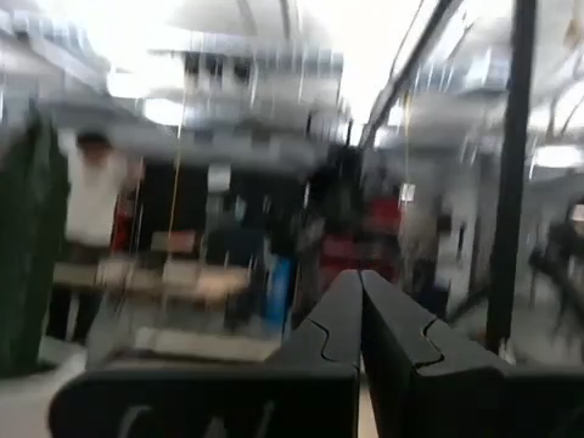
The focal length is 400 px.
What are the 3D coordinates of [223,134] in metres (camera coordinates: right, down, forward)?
(-0.881, -1.101, 5.231)

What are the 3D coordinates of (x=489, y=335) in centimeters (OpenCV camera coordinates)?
(38.8, 22.8, 73.8)

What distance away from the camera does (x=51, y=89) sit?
4533mm

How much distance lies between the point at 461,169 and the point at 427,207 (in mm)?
627

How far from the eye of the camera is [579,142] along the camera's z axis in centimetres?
362.0

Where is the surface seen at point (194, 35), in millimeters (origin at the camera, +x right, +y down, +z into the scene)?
(-1004, -1898, 4175)

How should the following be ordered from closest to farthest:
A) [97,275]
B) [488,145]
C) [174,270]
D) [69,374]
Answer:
[69,374], [97,275], [174,270], [488,145]

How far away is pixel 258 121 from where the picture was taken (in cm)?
520.5

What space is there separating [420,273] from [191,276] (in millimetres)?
2987

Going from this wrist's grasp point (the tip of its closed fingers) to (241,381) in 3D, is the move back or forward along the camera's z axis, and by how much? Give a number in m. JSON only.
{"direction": "back", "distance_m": 0.072}

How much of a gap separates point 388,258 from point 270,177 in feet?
6.027

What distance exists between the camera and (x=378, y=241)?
478.6cm

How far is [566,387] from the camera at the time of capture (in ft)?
0.106

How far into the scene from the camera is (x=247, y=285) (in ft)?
8.305

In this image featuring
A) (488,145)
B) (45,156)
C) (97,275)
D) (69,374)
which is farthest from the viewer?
(488,145)

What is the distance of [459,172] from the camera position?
467.6 cm

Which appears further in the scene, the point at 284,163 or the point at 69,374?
the point at 284,163

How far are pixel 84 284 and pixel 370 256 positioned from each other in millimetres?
3378

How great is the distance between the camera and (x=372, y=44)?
12.110ft

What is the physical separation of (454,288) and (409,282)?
512mm

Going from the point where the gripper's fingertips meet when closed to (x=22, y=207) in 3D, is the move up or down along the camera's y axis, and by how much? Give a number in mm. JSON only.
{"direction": "up", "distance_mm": 30}

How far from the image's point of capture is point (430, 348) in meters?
0.063

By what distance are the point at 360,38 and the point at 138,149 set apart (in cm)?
313.2

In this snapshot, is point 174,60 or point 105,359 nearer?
point 105,359

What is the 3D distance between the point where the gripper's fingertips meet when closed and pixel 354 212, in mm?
480

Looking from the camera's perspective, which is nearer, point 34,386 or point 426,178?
point 34,386

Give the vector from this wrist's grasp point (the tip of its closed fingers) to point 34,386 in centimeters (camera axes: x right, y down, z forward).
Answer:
(-25.8, 13.6, 27.5)
